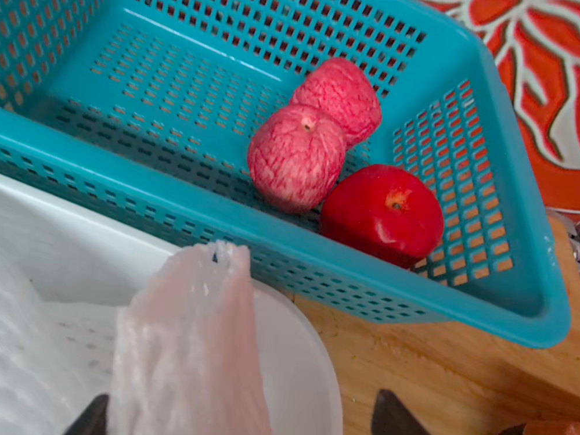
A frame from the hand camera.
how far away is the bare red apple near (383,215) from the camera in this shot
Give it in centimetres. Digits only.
24.3
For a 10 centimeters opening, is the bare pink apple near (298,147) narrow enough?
Yep
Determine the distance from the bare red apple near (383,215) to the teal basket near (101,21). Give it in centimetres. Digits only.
27.6
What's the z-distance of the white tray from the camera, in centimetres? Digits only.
19.2
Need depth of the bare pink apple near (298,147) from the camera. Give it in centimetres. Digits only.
25.3
